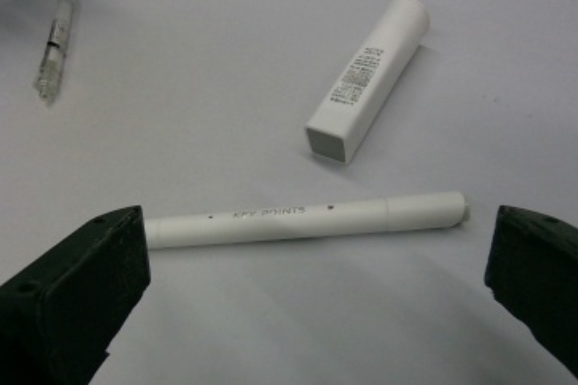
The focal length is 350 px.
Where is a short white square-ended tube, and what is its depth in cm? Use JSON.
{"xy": [370, 76], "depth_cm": 15.0}
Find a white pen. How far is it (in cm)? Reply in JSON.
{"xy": [304, 218], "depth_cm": 13.1}
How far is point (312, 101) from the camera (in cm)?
17.8
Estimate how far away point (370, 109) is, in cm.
14.8
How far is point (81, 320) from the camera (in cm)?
6.4
